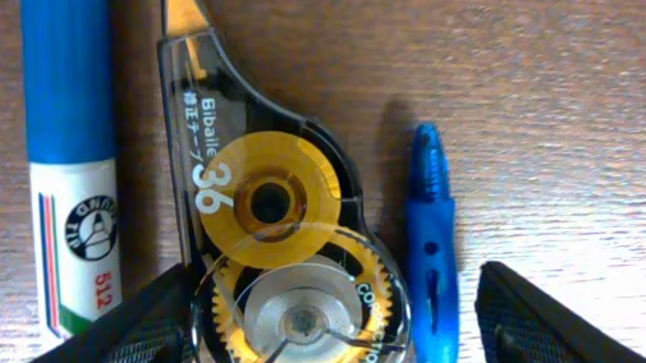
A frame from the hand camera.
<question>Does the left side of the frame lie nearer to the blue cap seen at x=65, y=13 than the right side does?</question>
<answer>Yes.</answer>
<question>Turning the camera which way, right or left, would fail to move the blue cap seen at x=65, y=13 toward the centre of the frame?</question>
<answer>Right.</answer>
